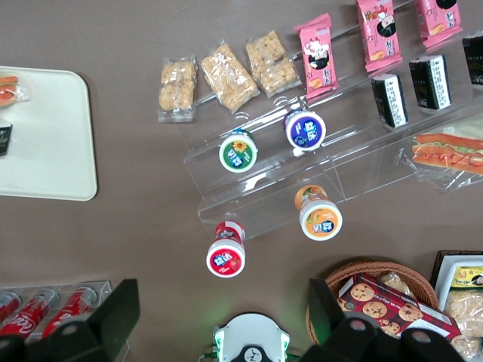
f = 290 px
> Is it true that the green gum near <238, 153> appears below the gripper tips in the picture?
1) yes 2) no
2
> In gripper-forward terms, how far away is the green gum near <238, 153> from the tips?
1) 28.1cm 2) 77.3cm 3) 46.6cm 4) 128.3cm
1
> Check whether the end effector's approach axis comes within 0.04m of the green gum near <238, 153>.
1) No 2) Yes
1
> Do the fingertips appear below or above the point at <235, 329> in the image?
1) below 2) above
2
